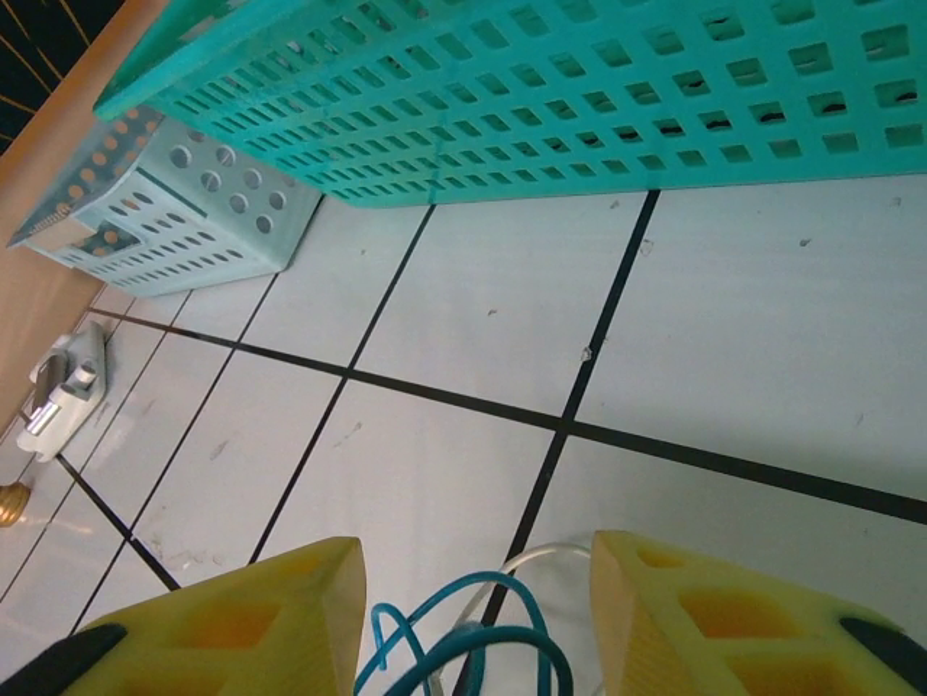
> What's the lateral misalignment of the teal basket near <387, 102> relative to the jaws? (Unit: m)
0.023 m to the left
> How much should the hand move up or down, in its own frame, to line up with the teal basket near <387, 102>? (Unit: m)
0.064 m up
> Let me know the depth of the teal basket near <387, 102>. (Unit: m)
roughly 0.155 m
